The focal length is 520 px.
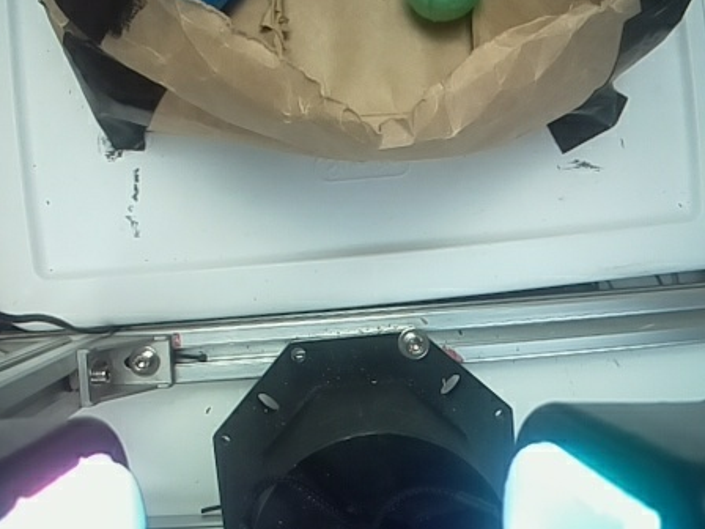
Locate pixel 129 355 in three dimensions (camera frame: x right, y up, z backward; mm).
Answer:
(-131, -54, -296)

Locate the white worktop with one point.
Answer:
[375,224]

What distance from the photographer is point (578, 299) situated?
0.314 meters

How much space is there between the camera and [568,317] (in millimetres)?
315

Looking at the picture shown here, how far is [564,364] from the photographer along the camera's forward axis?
1.038 ft

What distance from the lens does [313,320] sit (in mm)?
305

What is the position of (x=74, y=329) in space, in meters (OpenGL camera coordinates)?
(-0.170, -0.040, -0.303)

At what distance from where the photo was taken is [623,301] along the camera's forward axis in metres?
0.315

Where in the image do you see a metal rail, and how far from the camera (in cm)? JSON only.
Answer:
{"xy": [454, 328], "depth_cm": 31.3}

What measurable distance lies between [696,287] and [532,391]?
4.56 inches

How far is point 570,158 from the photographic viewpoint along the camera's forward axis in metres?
0.308

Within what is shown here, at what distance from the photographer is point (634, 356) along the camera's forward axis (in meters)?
0.317

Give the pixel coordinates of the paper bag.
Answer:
[343,96]

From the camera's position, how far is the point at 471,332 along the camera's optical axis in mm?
314
